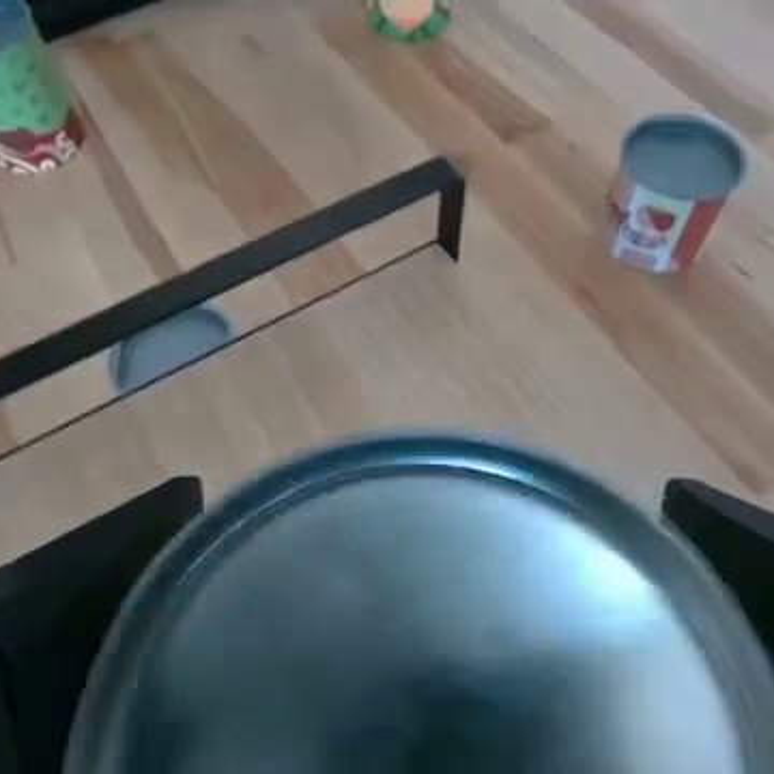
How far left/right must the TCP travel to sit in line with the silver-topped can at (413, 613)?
Looks like 0.6 centimetres to the left.
